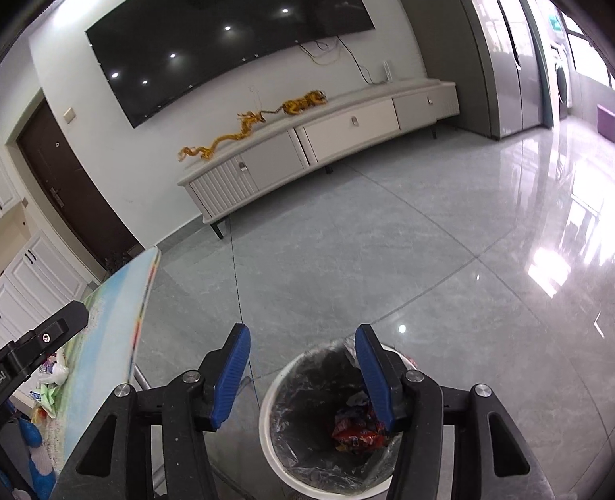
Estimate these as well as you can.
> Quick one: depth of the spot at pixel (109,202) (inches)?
It's 47.3in away.
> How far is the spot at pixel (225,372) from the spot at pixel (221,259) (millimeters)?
Close to 1150mm.
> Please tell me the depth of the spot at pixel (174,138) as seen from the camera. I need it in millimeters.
1160mm.
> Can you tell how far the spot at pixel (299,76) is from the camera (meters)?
It's about 1.186m away.
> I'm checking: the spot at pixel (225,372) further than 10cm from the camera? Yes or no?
No.
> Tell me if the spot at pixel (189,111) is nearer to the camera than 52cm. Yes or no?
No.
